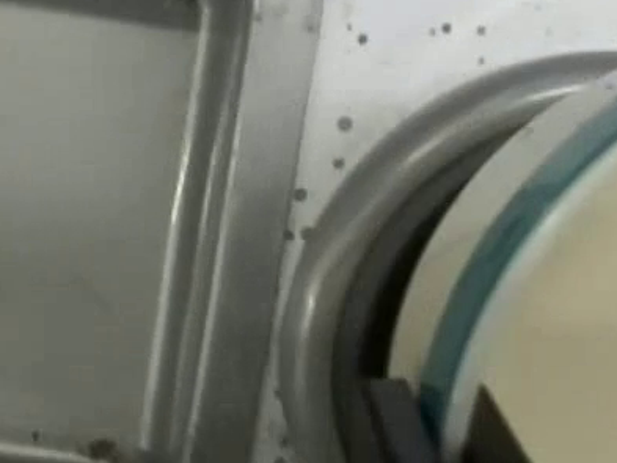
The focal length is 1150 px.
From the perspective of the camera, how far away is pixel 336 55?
0.267 metres

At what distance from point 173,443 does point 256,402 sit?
73 millimetres

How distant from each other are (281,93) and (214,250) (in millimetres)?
41

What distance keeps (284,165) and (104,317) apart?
0.109m

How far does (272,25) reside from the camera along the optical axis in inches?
10.31

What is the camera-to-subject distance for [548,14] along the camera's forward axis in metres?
0.266

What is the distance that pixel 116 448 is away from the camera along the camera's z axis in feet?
1.176

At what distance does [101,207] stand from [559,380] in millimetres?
180

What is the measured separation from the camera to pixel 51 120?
0.340m

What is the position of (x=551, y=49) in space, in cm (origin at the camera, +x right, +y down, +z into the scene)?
(5.4, -4.1, 26.8)

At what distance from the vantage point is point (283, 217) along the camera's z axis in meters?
0.270

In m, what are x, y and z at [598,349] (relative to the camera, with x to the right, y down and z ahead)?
(0.050, 0.021, 0.203)

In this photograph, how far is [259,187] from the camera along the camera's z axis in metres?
0.268

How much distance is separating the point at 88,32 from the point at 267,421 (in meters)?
0.129

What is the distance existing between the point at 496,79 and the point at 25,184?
15.2 cm

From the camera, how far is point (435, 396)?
0.504 feet

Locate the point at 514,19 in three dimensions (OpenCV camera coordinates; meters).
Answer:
(0.046, -0.047, 0.266)

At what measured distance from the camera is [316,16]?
26.2 cm
